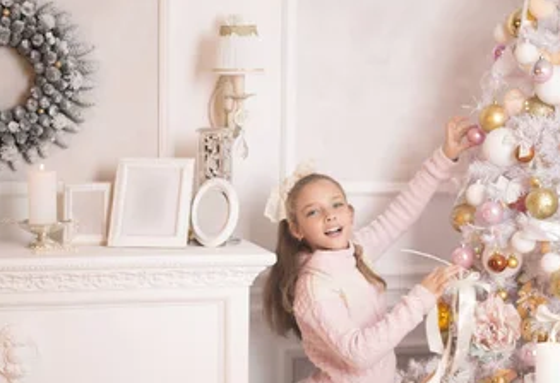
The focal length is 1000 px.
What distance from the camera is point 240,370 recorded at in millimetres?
2950

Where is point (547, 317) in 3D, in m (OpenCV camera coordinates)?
(0.75, 0.35, 2.76)

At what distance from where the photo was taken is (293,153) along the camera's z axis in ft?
11.4

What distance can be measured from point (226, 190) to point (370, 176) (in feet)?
2.21

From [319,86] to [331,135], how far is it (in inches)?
7.1

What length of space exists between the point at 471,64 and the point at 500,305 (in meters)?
1.20

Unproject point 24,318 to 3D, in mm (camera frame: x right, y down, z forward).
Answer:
(-707, 355, 2820)

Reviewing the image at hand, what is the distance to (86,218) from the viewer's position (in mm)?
3069

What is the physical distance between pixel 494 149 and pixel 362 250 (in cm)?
57

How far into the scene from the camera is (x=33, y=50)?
125 inches

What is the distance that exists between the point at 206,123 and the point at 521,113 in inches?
42.2

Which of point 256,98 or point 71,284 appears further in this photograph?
point 256,98

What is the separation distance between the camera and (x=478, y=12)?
3622 millimetres

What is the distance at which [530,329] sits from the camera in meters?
2.79

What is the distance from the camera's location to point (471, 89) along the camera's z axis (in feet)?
11.9

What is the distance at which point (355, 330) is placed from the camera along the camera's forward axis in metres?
2.89

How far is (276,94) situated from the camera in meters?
3.44

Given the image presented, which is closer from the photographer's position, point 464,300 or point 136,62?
point 464,300

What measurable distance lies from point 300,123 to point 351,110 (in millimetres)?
195

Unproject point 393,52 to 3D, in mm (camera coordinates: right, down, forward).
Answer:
(404, -499, 3547)
